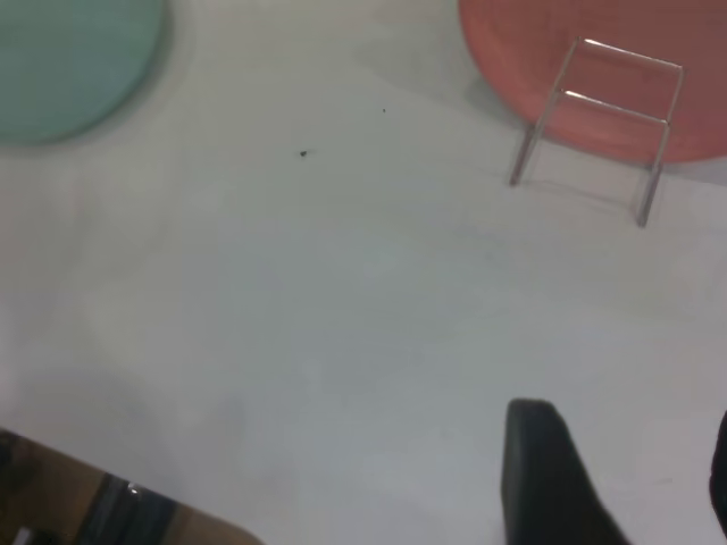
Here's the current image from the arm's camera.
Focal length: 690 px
Find a green plate and give the pixel. -> (68, 57)
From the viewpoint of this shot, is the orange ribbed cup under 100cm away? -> Not found.
what is distance of the plate rack to the camera -> 42.6cm.
